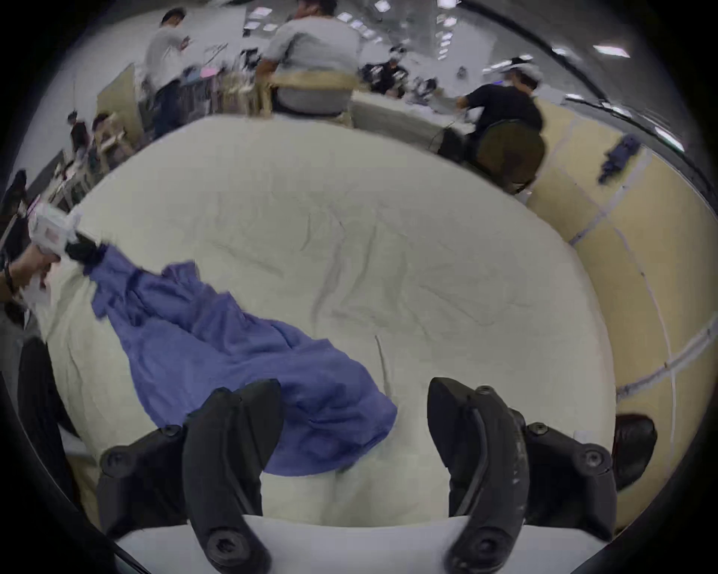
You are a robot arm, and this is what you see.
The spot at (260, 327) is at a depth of 0.211 m.
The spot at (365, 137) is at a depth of 0.648 m.
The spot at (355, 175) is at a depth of 0.456 m.
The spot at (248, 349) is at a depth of 0.192 m.
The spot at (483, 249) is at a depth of 0.401 m.
